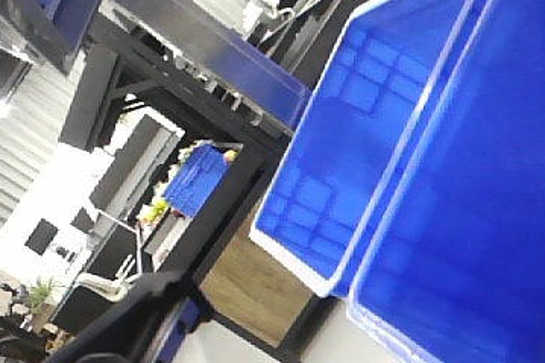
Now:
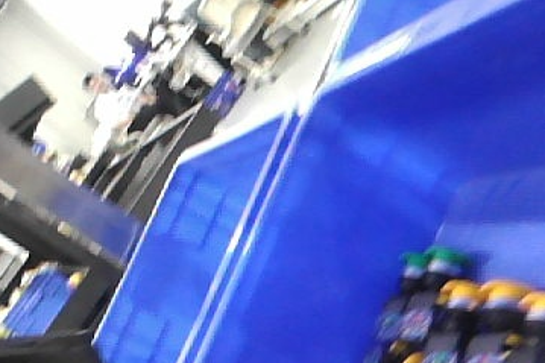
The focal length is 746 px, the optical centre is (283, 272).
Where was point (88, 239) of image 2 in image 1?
[251, 103]
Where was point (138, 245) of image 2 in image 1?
[307, 108]
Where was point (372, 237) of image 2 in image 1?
out of view
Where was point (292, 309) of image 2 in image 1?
[490, 170]
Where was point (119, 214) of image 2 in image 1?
[287, 77]
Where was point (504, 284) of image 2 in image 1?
out of view
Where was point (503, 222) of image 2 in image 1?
out of view
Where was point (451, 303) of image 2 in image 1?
out of view
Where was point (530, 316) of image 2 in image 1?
out of view
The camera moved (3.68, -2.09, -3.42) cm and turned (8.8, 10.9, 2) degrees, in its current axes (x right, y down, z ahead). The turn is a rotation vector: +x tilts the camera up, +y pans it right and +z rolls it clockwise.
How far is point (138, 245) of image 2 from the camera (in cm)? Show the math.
In image 1: (307, 108)
Lens distortion: small
Corrected for the turn = (307, 108) rotated by (-8.8, -10.9, -2) degrees = (161, 226)
Shift in x = 161 - 138 = 23 px
Pixels from centre = 161 - 283 = -122 px
Depth = (focal length × move right - pixels from centre × move ahead) / shift = (746 × 3.68 - (-122) × (-3.42)) / 23 = (2745.28 - 417.24) / 23 = 2328.04 / 23 = 101.2 cm
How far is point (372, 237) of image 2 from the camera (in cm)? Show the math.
In image 1: out of view, so can't triangulate
Estimated depth ≈ 64.6 cm
